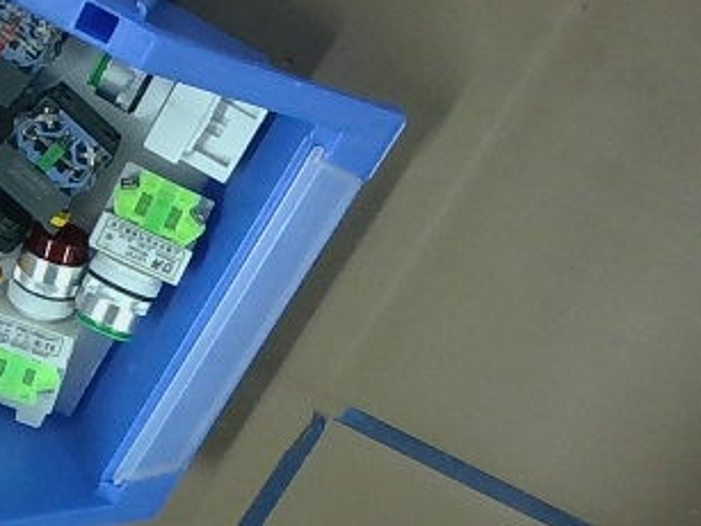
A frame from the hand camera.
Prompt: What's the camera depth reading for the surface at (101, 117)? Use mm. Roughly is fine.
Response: It's roughly 396 millimeters from the lens.

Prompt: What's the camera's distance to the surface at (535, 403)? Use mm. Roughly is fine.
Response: Somewhere near 491 millimeters.

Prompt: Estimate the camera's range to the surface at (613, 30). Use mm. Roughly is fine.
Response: Somewhere near 430 millimeters.

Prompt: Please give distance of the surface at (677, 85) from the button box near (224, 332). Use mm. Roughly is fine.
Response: approx 208 millimeters

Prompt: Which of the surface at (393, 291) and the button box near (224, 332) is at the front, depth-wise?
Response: The button box near (224, 332).

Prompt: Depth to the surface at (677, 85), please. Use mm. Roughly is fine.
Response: 440 millimeters, roughly.

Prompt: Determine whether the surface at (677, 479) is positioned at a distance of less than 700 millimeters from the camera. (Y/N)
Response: Y

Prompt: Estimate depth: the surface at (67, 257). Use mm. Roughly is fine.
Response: Around 396 millimeters.

